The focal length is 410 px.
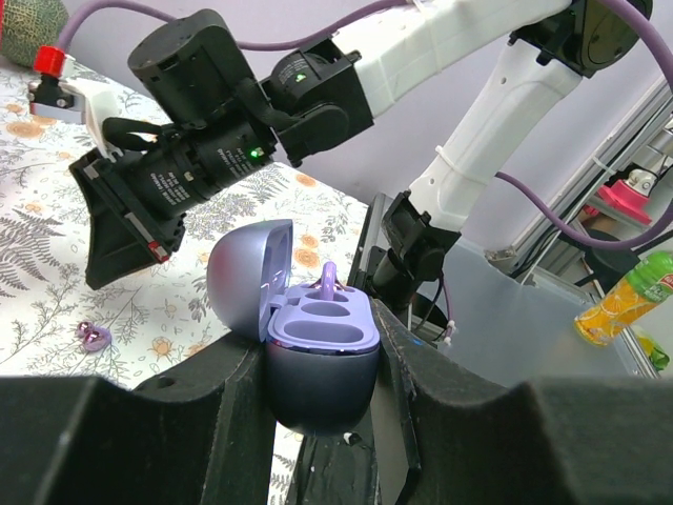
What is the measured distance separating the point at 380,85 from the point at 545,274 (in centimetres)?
66.9

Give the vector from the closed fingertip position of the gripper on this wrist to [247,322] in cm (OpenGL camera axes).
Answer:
(-1.6, 0.4, 5.9)

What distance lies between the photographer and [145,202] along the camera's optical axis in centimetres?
32.2

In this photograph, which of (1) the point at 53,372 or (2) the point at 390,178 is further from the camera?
(2) the point at 390,178

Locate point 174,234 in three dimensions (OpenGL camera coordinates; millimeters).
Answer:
(-129, 19, -345)

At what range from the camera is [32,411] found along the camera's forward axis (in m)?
0.03

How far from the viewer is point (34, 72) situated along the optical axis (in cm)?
64.7

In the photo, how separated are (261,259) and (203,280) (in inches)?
15.57

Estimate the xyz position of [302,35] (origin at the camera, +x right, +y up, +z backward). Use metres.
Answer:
(-0.043, 0.365, -0.676)

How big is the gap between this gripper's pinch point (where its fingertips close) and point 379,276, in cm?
40.3

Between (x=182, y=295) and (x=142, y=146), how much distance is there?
6.78 inches

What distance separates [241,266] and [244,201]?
0.54 meters

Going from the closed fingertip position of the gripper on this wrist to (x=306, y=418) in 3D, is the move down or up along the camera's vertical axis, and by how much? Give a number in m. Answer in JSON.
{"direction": "down", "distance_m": 0.017}

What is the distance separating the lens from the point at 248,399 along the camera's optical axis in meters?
0.08

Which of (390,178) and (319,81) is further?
(390,178)

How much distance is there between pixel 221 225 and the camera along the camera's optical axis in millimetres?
549

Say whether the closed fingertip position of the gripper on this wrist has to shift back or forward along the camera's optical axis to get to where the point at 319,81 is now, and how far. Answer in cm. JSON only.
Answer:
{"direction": "forward", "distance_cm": 14.5}

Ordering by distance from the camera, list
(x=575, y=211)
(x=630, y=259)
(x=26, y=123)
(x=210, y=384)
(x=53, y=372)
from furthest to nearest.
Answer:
(x=630, y=259)
(x=575, y=211)
(x=26, y=123)
(x=53, y=372)
(x=210, y=384)

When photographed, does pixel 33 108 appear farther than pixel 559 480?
Yes

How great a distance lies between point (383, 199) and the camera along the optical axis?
2.606 ft

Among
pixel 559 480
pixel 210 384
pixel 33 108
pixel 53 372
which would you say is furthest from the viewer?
pixel 53 372

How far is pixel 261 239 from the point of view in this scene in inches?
3.66

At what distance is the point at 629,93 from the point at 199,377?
78.3cm

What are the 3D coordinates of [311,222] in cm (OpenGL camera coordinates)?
(-2.6, 5.3, -64.5)

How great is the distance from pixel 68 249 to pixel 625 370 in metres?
0.84

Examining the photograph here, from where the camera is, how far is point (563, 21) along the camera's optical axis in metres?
0.33

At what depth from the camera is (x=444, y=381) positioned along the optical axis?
77 millimetres
